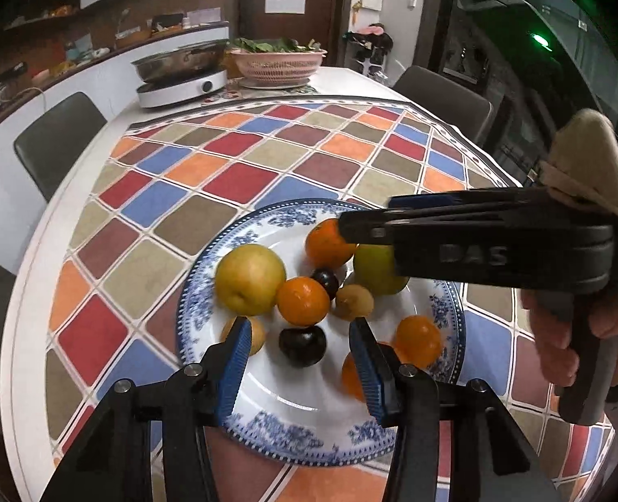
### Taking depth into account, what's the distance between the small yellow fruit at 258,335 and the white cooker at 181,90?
Roughly 568 millimetres in a straight line.

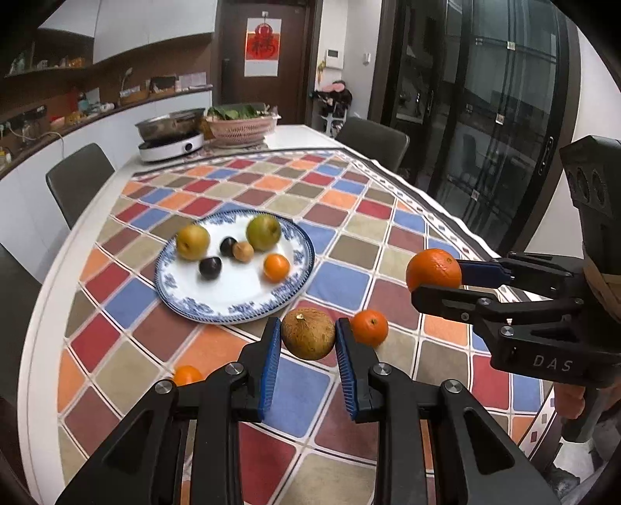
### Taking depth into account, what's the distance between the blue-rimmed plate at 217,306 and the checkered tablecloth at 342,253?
Roughly 189 millimetres in a straight line.

